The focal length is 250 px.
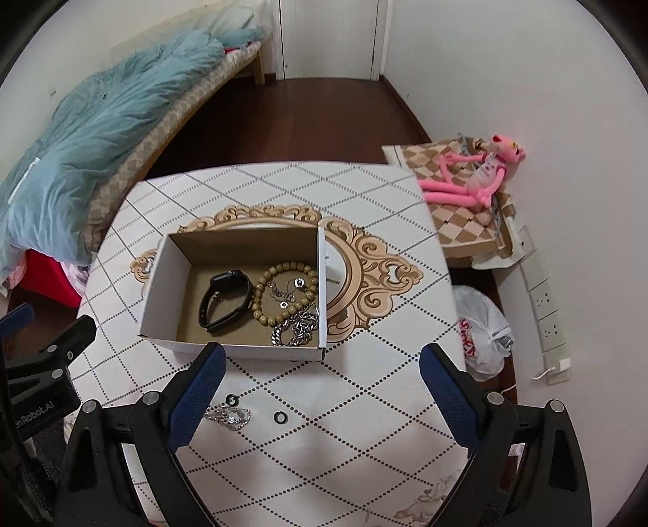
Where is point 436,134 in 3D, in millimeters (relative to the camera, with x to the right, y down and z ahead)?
(580, -715, 1027)

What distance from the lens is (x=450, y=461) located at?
0.622ft

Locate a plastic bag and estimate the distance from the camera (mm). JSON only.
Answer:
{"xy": [482, 333], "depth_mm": 526}

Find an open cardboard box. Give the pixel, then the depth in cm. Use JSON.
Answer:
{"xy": [162, 300], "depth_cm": 23.0}

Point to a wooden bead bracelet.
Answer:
[284,296]

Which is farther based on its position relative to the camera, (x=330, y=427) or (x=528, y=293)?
(x=528, y=293)

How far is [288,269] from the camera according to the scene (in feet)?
0.98

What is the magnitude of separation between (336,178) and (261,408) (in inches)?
13.47

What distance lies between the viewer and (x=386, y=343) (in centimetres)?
25.9

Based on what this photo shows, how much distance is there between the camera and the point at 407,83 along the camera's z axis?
1229 millimetres

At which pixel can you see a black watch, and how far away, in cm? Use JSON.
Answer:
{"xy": [225, 300], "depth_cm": 27.9}

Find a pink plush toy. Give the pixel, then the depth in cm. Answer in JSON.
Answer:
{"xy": [478, 174], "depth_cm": 60.1}

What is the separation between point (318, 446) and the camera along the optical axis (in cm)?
20.7

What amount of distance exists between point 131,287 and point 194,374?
12.11 inches

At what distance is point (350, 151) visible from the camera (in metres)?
1.15

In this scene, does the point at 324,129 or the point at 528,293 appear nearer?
the point at 528,293

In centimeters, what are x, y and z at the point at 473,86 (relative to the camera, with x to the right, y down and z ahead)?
(57.8, -72.1, 61.1)

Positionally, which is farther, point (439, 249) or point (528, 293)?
point (528, 293)

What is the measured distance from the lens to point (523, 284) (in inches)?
21.73

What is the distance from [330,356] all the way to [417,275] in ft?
0.48

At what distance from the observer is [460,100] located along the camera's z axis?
0.73 meters

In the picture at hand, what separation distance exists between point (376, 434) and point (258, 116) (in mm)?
1715

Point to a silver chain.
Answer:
[296,326]
